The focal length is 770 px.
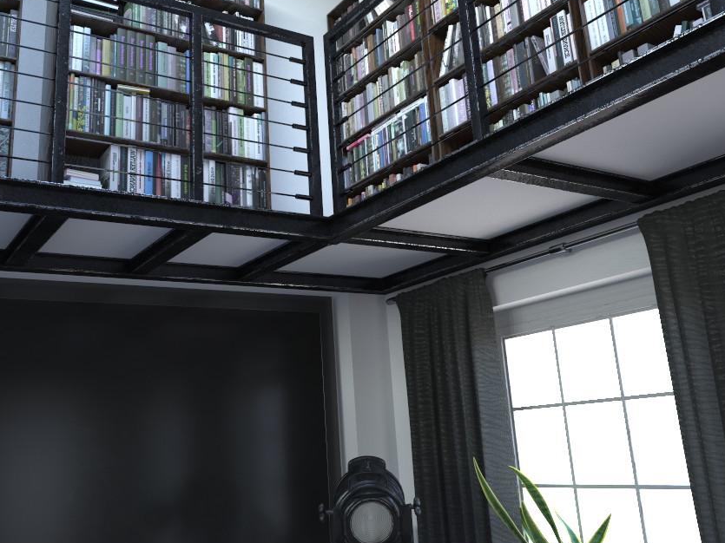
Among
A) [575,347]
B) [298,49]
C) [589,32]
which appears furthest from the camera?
[298,49]

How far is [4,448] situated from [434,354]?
1982 mm

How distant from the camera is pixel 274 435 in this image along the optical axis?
13.0 feet

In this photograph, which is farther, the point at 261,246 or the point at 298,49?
the point at 298,49

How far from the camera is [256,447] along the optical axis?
3888mm

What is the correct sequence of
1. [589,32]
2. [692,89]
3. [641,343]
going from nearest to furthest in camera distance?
[692,89], [589,32], [641,343]

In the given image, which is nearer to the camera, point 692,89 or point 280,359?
point 692,89

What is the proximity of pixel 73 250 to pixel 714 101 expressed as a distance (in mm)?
2548

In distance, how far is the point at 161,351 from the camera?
12.2 feet

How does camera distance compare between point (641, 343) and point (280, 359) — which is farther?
point (280, 359)

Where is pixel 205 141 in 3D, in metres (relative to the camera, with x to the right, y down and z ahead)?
(-0.76, -0.63, 3.68)

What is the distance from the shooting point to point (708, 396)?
2639 mm

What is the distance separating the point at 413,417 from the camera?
3922mm

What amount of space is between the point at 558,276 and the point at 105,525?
2.25m

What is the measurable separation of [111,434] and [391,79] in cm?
223

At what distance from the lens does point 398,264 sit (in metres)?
3.99

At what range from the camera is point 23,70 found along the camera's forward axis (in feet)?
11.5

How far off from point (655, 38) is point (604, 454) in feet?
5.53

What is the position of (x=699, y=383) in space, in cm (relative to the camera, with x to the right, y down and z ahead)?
(114, 38, 265)

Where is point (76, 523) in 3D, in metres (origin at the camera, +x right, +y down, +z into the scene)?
(-1.22, 1.08, 3.35)

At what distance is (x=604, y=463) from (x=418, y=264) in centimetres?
133

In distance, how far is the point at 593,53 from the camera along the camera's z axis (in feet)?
9.50

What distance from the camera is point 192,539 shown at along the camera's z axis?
3616 mm
